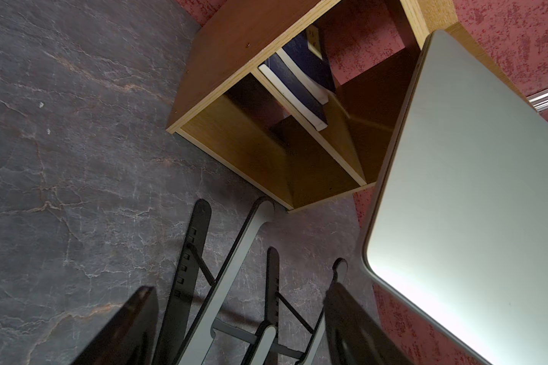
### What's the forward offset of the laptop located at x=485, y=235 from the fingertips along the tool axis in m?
0.060 metres

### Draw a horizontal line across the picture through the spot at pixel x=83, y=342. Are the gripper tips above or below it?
above

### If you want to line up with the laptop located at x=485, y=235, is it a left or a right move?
right

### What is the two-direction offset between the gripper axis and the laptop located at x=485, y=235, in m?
right: 0.156 metres, down: 0.031 metres

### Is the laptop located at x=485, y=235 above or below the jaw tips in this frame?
above

